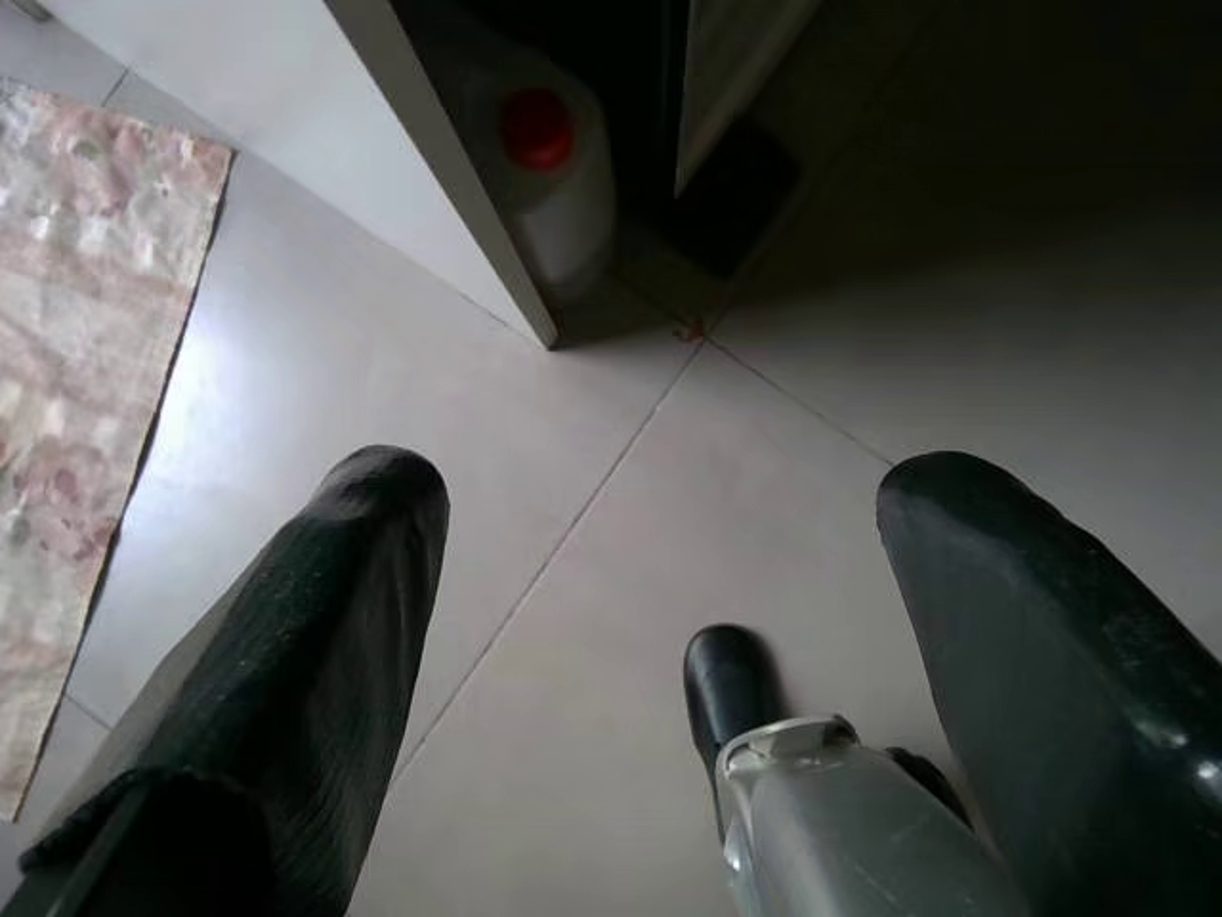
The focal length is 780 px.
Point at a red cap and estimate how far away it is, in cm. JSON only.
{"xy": [537, 123], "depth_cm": 44.9}
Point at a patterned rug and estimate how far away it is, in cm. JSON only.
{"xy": [107, 195], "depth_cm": 72.6}
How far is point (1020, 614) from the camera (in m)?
0.071
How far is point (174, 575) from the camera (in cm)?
69.5
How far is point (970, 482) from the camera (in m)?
0.086
